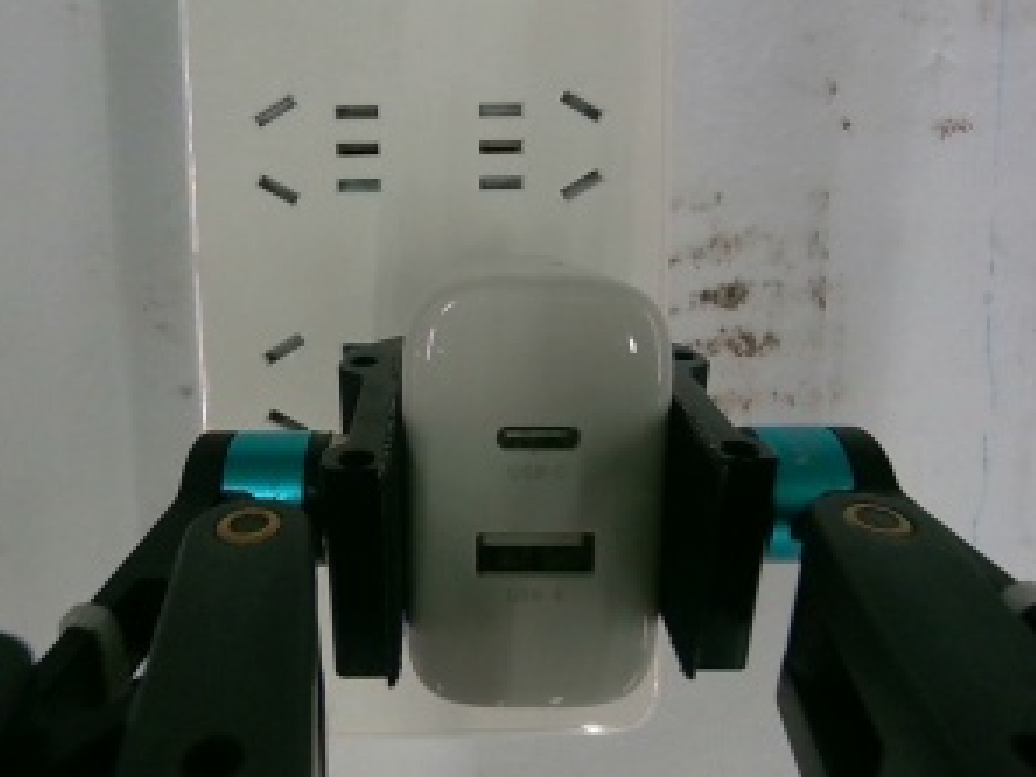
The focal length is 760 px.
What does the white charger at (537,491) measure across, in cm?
Something like 2.9 centimetres.
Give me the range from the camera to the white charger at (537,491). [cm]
I'd estimate 8.7 centimetres.
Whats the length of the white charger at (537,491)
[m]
around 0.051 metres
